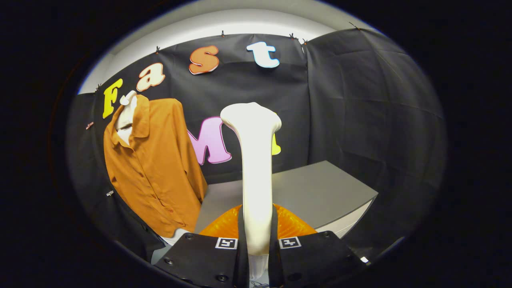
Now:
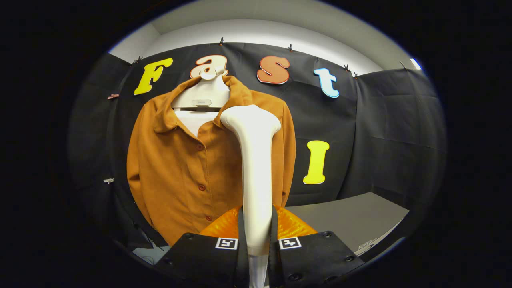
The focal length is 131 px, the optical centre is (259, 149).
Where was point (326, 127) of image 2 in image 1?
[271, 97]
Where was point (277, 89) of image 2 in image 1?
[211, 75]
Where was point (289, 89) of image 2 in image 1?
[223, 72]
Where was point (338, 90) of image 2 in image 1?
[278, 58]
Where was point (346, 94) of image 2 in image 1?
[291, 61]
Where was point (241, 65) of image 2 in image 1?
[176, 66]
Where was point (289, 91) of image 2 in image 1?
[222, 73]
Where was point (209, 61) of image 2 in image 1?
[149, 71]
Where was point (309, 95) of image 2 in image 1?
[244, 71]
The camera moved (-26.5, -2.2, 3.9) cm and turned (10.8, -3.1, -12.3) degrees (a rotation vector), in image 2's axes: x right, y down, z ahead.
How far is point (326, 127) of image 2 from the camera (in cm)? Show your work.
Same point in image 1: (271, 97)
Lens distortion: too large to triangulate
Depth by eye ≈ 73.7 cm
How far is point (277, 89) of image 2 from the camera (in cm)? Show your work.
Same point in image 1: (211, 75)
Lens distortion: too large to triangulate
Depth by eye ≈ 67.4 cm
